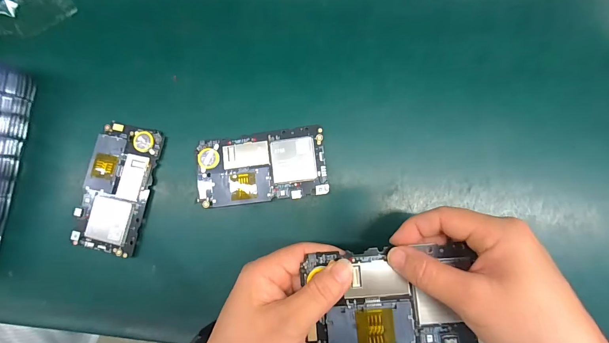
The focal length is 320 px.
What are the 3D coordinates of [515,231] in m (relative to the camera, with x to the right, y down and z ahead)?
(0.117, 0.033, 0.176)

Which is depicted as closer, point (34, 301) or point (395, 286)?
point (395, 286)

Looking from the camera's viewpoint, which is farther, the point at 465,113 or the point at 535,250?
the point at 465,113

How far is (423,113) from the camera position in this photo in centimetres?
30.3

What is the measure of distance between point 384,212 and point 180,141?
21.2 centimetres

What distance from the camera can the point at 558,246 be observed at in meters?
0.28

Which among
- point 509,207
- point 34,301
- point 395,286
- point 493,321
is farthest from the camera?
point 34,301

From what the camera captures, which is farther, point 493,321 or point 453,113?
point 453,113

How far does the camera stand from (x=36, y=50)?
13.45 inches

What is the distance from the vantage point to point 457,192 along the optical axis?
29.0 cm

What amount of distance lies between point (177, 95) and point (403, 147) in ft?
0.77

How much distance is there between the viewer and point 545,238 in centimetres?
28.1

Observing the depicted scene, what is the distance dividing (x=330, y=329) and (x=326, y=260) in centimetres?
4.4

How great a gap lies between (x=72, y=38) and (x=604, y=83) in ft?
1.76

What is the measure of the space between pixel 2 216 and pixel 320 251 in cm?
33.6

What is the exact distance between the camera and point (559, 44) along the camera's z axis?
0.30m

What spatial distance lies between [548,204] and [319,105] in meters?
0.23

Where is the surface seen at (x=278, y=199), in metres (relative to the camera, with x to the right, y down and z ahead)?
(-0.025, 0.027, 0.297)

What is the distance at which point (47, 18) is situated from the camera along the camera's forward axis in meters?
0.35

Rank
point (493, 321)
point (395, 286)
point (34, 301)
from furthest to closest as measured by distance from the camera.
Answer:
point (34, 301)
point (395, 286)
point (493, 321)

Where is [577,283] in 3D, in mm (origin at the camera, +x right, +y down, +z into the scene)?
(235, 97, 272)

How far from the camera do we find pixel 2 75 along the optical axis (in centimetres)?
30.6

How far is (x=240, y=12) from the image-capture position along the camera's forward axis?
13.01 inches
